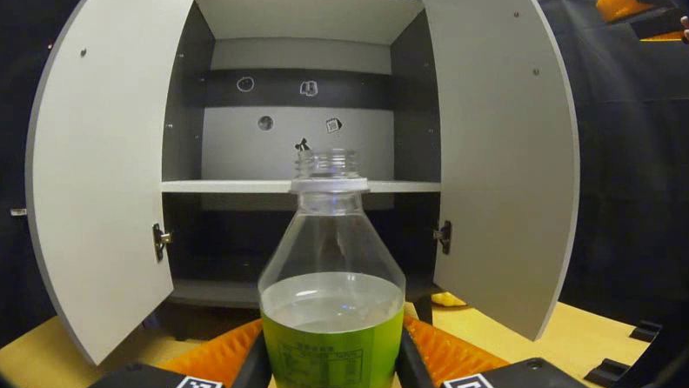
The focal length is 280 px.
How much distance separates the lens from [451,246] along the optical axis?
417 mm

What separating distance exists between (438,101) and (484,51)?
0.488 ft

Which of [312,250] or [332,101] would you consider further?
[332,101]

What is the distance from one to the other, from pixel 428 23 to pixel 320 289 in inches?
22.94

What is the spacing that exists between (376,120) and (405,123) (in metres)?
0.107

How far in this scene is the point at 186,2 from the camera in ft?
1.074

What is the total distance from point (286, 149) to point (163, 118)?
0.351m

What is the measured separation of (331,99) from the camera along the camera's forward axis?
69.4 centimetres

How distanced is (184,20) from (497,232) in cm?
63.9

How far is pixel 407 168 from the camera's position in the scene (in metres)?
0.639

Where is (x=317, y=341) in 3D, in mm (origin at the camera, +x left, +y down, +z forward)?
(9, 61, 88)

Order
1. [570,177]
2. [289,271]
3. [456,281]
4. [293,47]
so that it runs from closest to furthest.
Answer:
[289,271] < [570,177] < [456,281] < [293,47]

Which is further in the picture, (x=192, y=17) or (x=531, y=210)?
(x=192, y=17)

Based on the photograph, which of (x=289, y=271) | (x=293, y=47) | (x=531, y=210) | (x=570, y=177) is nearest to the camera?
(x=289, y=271)

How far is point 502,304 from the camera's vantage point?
0.290 m

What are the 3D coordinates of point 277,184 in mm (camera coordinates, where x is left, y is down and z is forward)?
(99, -15, 400)

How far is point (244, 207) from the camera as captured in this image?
620 millimetres

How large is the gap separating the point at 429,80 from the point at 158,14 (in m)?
0.509

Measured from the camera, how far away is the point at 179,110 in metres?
0.450

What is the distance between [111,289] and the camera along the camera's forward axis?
214 mm

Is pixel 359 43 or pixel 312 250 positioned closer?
pixel 312 250

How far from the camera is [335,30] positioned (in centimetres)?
61.7

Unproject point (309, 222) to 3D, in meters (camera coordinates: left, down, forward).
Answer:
(0.014, 0.013, 0.107)
